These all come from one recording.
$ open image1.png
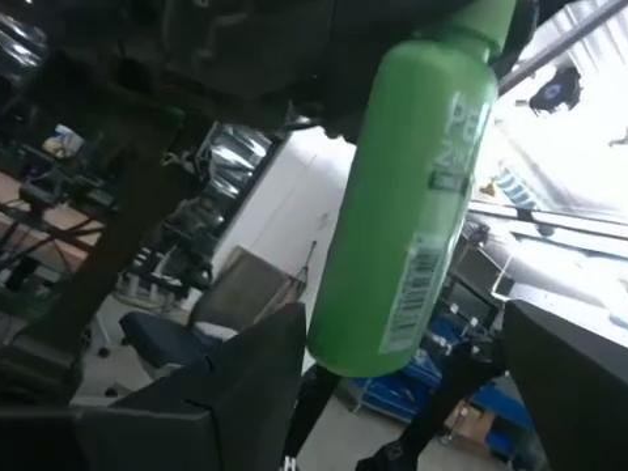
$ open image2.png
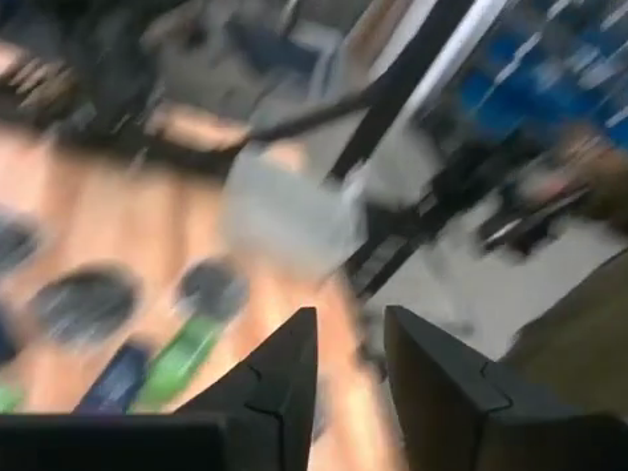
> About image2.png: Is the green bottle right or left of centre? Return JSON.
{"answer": "left"}
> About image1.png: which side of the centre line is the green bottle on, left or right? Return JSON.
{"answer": "right"}
